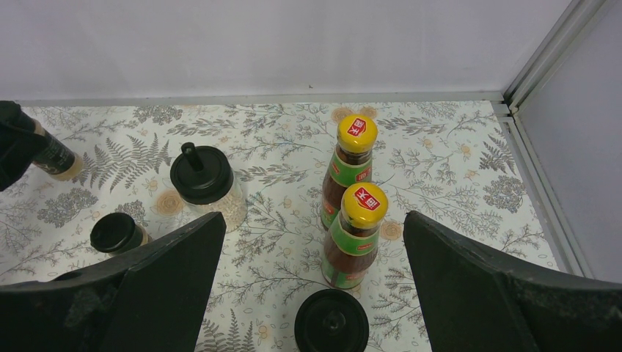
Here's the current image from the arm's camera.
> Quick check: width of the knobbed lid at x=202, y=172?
2.6 inches
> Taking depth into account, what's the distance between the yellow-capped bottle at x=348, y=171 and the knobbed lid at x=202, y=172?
6.0 inches
